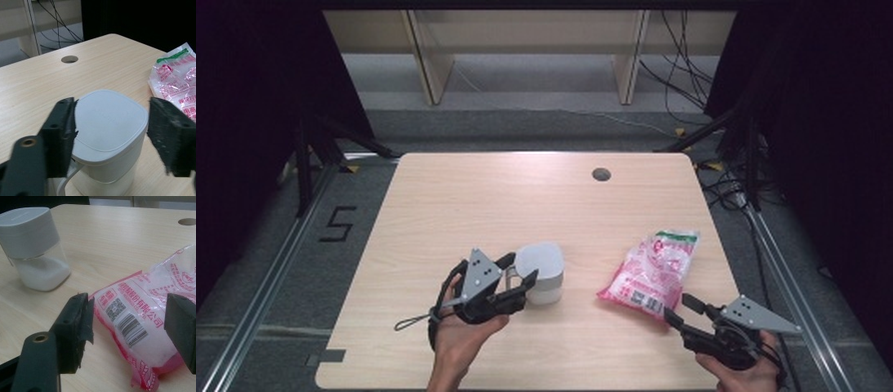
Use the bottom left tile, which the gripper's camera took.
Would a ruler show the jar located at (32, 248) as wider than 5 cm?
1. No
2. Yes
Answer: 2
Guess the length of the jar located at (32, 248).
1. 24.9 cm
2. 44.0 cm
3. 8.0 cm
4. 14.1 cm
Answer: 4
